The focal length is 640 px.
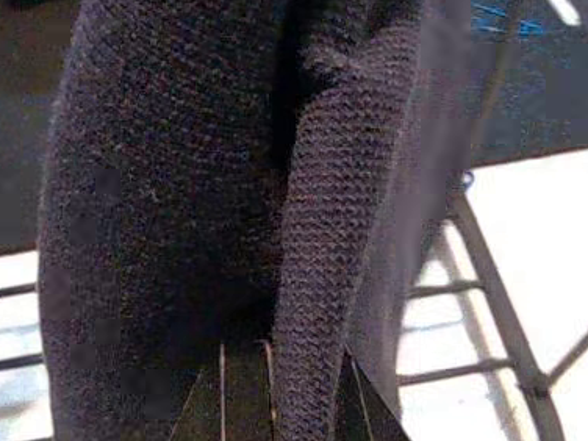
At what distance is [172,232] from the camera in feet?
0.26

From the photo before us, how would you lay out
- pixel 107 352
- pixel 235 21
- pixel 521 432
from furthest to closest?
pixel 521 432 → pixel 107 352 → pixel 235 21

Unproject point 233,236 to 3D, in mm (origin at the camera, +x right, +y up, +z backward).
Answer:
(-8, -2, -80)

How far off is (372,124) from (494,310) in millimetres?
903

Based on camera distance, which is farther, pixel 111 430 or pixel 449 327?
pixel 449 327

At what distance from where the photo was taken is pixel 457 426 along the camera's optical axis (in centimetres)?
84.7

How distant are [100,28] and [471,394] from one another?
88.5cm

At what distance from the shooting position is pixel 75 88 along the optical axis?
0.07 meters

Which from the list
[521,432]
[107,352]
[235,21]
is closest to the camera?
[235,21]

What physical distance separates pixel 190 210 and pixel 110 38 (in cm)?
2.2

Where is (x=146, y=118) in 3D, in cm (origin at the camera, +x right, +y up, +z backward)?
(-1.6, 1.1, -6.9)

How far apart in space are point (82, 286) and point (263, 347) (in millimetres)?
26

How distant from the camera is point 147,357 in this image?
0.314ft

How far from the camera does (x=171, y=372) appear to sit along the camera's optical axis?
0.10m

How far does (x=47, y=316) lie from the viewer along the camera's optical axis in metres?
0.09

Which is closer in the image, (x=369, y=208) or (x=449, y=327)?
(x=369, y=208)

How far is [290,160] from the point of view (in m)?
0.07

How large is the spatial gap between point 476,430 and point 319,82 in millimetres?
858

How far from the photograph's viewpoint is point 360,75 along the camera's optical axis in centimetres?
6.9

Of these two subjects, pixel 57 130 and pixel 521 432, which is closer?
pixel 57 130

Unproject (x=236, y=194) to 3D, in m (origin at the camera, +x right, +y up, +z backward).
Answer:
(-0.007, 0.003, -0.076)

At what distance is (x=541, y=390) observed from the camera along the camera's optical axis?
85.7 cm
